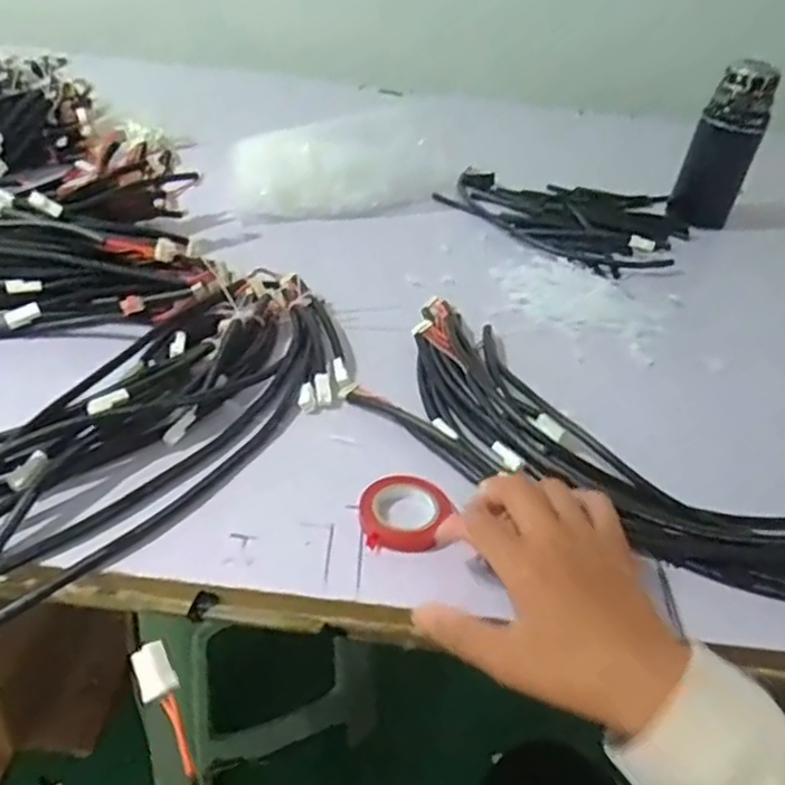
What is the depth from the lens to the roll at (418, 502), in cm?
45.1
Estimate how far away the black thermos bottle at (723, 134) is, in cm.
90.9
